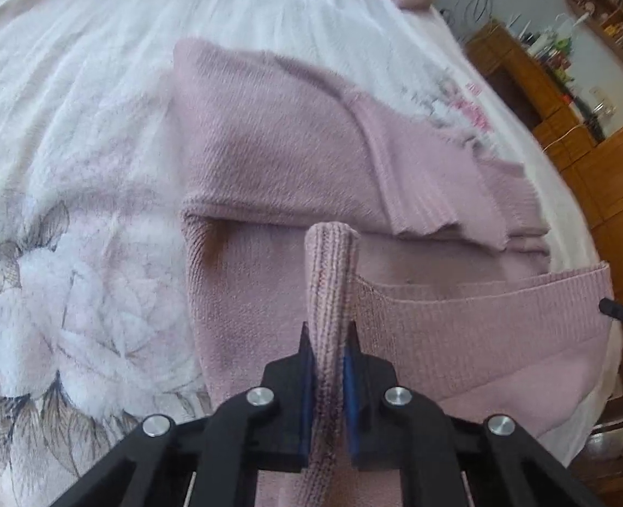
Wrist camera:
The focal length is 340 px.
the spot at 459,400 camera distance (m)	0.196
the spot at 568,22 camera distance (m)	1.549
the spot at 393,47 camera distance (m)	0.448
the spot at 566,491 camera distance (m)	0.039
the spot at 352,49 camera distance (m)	0.372
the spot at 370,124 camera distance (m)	0.265
